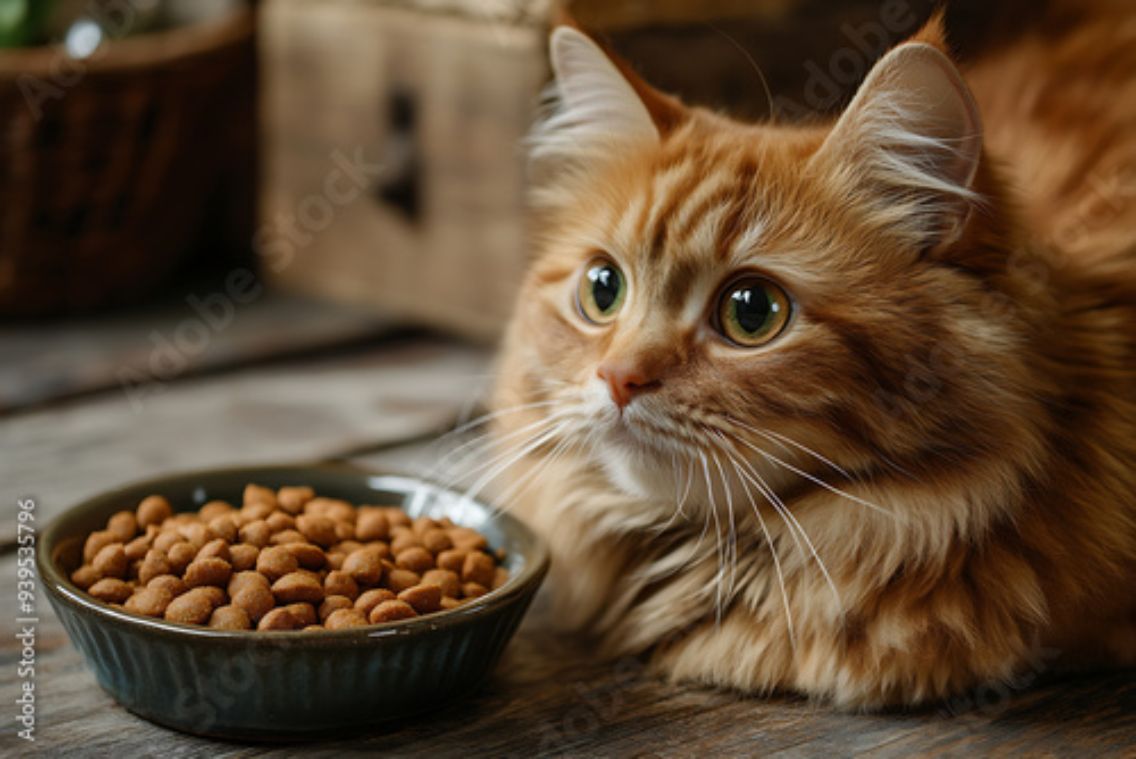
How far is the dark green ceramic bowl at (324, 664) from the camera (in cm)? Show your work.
Edge pixels: (35, 562), (549, 562)
True size ≈ 13.8 cm
Size in the image = 549 − 35 = 514 px
Focal length ≈ 2280 px
Distance from the camera = focal length × true size ÷ size in the image = 2280 × 13.8 ÷ 514 = 61.2 cm
